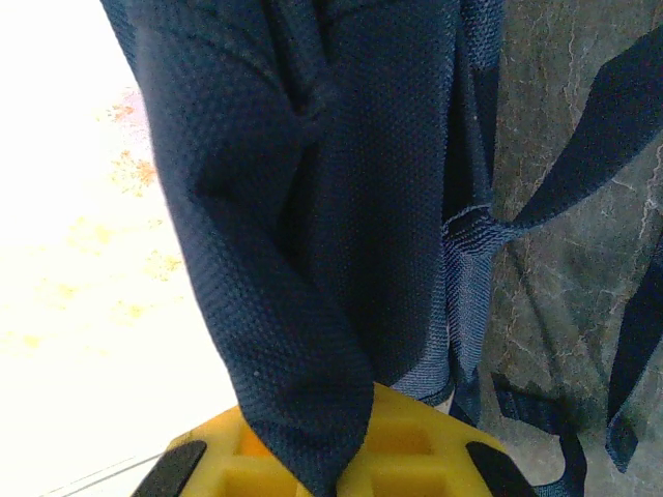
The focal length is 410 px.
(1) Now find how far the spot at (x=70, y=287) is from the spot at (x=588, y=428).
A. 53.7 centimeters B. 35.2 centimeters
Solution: A
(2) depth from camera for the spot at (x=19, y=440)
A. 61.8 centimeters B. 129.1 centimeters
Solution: A
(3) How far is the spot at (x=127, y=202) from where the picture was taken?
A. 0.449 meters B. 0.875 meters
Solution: A
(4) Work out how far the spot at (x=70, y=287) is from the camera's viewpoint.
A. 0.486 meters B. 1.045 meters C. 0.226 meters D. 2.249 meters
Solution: A
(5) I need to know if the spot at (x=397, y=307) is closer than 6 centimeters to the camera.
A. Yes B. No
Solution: B
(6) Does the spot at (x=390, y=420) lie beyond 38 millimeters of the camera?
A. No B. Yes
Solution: B
